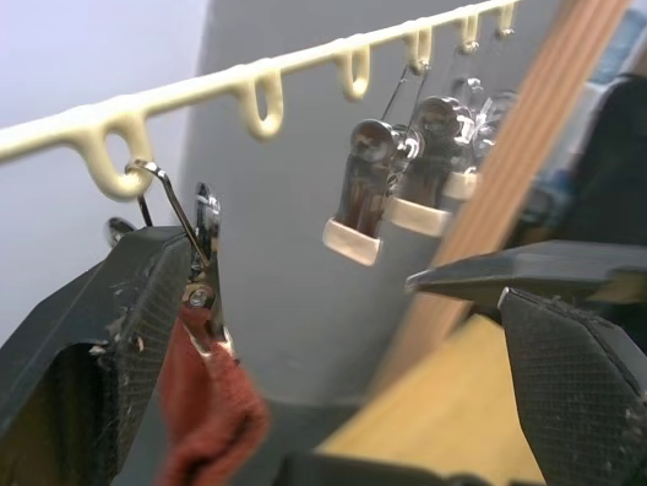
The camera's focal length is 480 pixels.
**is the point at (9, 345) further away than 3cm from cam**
Yep

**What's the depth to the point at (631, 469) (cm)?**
The camera is 6.6cm from the point at (631, 469).

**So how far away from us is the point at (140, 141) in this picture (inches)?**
4.7in.

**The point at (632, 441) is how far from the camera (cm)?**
It's roughly 6.7cm from the lens.

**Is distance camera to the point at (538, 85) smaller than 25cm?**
Nope

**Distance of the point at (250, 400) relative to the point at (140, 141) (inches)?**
My estimate is 4.0in.

